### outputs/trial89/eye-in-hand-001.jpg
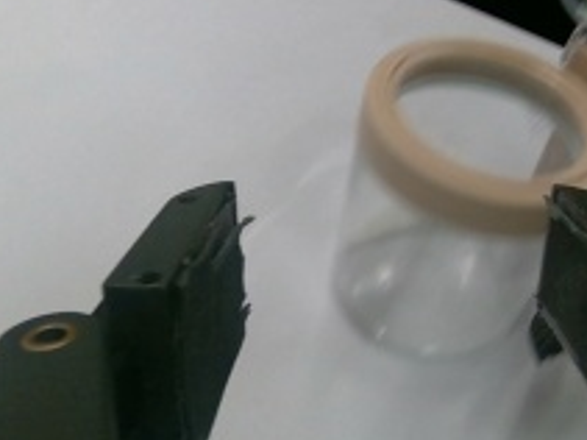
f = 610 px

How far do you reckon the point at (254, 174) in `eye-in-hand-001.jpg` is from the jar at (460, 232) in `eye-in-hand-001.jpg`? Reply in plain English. Straight-line distance, the point at (254, 174) in `eye-in-hand-001.jpg` to the jar at (460, 232) in `eye-in-hand-001.jpg`: 13.9 centimeters.
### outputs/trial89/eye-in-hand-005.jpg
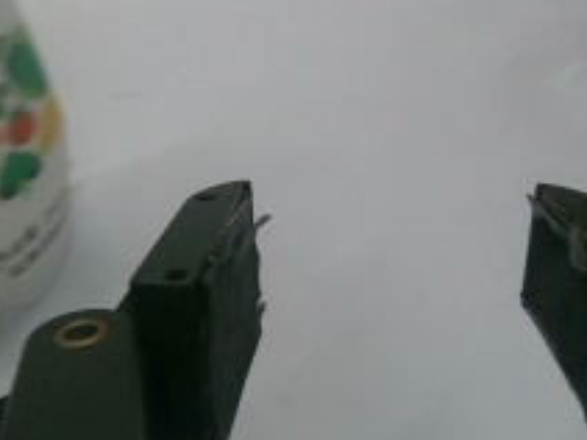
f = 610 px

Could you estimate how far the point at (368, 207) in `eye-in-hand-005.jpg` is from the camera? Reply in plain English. The point at (368, 207) in `eye-in-hand-005.jpg` appears at a camera distance of 23.9 centimeters.
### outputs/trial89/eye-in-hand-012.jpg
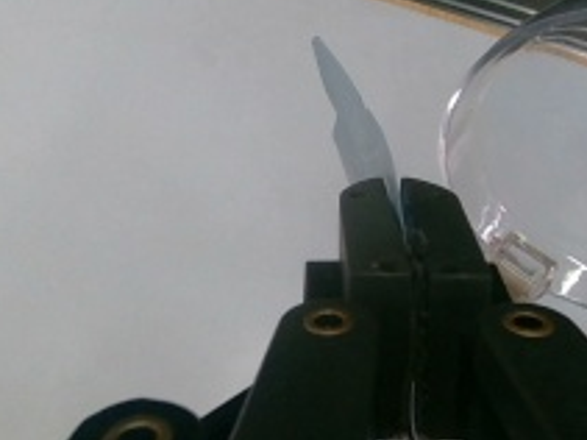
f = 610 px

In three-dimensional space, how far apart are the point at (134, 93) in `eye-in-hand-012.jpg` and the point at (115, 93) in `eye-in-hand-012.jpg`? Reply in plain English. The 3D distance between the point at (134, 93) in `eye-in-hand-012.jpg` and the point at (115, 93) in `eye-in-hand-012.jpg` comes to 0.9 centimeters.
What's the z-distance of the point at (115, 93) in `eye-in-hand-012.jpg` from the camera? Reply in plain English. The distance between the lens and the point at (115, 93) in `eye-in-hand-012.jpg` is 29.3 centimeters.
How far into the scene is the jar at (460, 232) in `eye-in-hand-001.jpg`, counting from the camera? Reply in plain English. From the lens, the jar at (460, 232) in `eye-in-hand-001.jpg` is about 17.2 centimeters away.
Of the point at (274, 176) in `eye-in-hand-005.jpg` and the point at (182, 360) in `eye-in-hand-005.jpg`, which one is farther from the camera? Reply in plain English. When the point at (182, 360) in `eye-in-hand-005.jpg` and the point at (274, 176) in `eye-in-hand-005.jpg` are compared by camera distance, the farther is the point at (274, 176) in `eye-in-hand-005.jpg`.
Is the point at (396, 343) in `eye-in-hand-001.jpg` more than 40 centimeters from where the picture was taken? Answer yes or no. No
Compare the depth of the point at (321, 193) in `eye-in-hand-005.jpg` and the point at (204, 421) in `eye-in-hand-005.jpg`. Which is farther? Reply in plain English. Checking the point at (321, 193) in `eye-in-hand-005.jpg` against the point at (204, 421) in `eye-in-hand-005.jpg`, the farther from the camera turns out to be the point at (321, 193) in `eye-in-hand-005.jpg`.
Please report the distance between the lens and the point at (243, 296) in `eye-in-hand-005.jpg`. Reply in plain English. The point at (243, 296) in `eye-in-hand-005.jpg` appears at a camera distance of 10.0 centimeters.
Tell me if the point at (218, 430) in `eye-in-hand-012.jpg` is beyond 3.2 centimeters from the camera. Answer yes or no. Yes
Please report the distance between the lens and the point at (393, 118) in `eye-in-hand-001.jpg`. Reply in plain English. The point at (393, 118) in `eye-in-hand-001.jpg` sits 17.7 centimeters from the camera.
